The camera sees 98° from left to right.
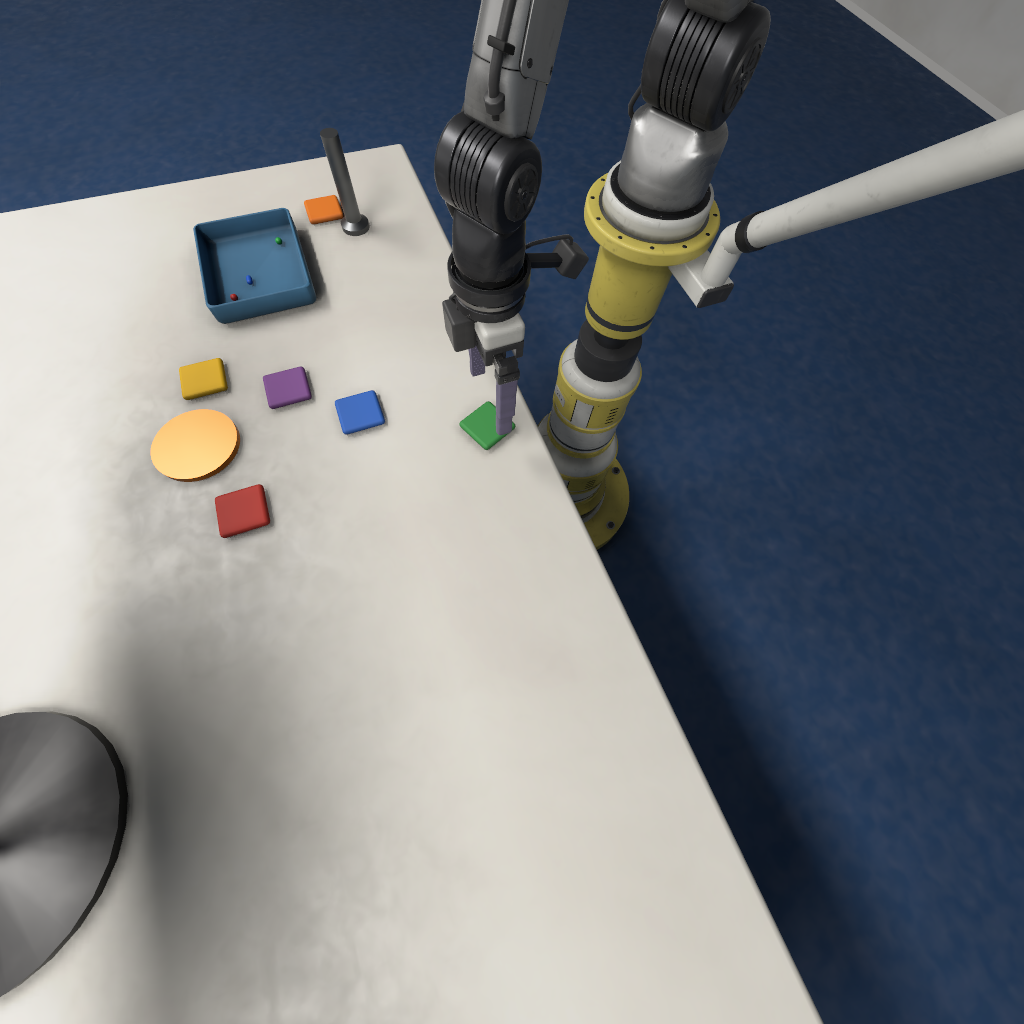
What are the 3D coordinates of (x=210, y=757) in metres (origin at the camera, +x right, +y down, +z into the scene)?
(-0.288, 0.235, 0.421)

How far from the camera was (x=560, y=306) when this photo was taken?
5.547ft

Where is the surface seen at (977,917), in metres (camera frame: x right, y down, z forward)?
(1.064, 0.927, 1.006)

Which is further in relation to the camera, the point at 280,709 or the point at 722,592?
the point at 722,592

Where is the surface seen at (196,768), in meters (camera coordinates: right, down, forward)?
(-0.299, 0.243, 0.417)

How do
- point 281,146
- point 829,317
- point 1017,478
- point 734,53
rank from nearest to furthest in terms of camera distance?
point 734,53 < point 1017,478 < point 829,317 < point 281,146

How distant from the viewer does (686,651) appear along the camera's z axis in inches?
47.59

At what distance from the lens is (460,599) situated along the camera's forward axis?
490 mm

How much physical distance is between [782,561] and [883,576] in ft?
0.993

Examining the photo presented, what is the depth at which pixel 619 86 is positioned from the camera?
2324 mm

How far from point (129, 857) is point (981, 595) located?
6.440 ft

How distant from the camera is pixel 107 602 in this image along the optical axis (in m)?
0.473

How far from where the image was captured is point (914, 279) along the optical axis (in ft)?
6.022

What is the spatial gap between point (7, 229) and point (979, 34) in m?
4.294

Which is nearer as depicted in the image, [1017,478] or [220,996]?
[220,996]

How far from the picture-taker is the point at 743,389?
1.571 metres

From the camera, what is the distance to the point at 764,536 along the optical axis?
1.352 m

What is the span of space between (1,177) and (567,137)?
2.455 meters

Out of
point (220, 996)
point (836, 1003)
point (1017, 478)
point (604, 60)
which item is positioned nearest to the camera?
point (220, 996)

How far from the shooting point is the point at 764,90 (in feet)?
7.777

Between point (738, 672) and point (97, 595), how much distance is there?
4.354 ft

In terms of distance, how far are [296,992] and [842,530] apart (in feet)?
5.281
